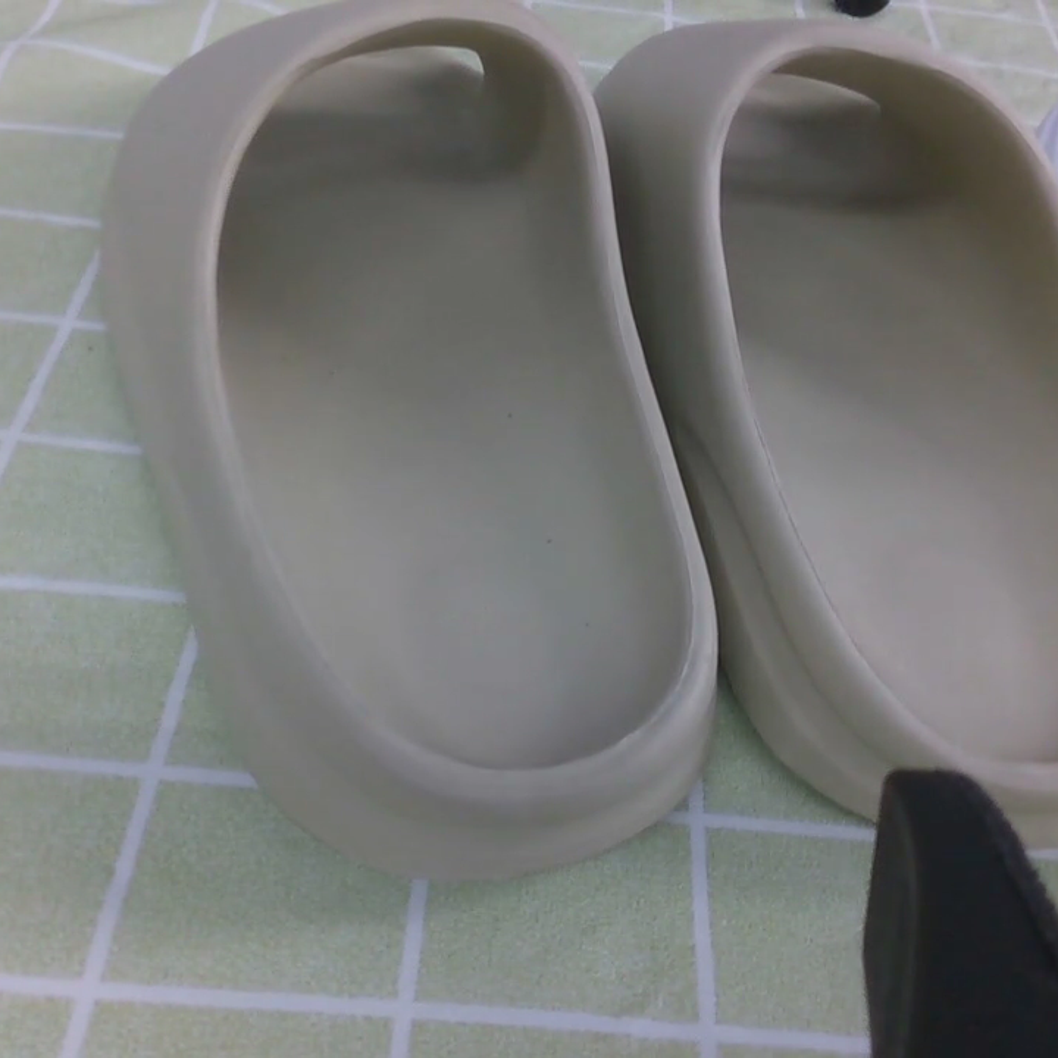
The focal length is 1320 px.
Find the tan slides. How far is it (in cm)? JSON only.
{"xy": [656, 426], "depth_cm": 27.1}
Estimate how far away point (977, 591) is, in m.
0.301
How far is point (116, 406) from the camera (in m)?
0.335
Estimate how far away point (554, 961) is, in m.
0.247
